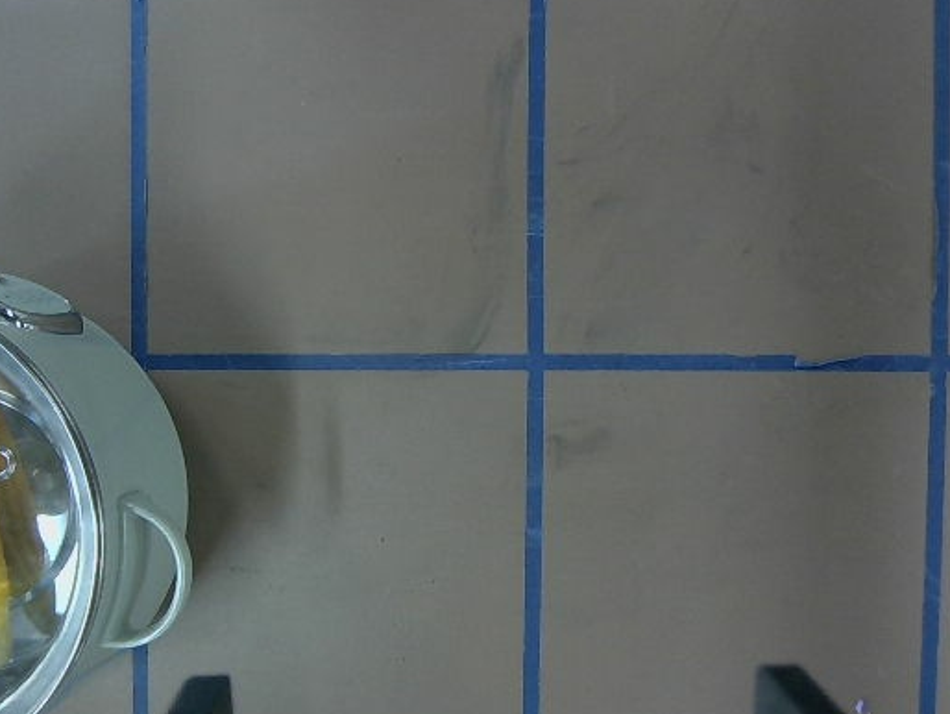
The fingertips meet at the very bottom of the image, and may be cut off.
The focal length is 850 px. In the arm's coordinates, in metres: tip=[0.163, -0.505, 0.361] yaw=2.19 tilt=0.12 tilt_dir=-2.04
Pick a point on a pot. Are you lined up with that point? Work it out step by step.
Pot: at (6, 468)
Where the gripper would land: (480, 475)
Offset right in the image ≈ -0.261 m
Offset up in the image ≈ 0.014 m
Image right, in the arm's axes = (cos(yaw), sin(yaw)) = (cos(2.19), sin(2.19)) = (-0.580, 0.814)
Image up, in the arm's axes = (-sin(yaw), cos(yaw)) = (-0.814, -0.580)
Move = offset right × image right + offset up × image up = -0.261 × (-0.580, 0.814) + 0.014 × (-0.814, -0.580) = (0.140, -0.221) m
Goal = tip + move = (0.163, -0.505) + (0.140, -0.221) = (0.303, -0.726) m
Distance to move = √(0.140² + (-0.221)²) = 0.262 m
Lined up (within 0.02 m)? 0.262 ≥ 0.02, so no
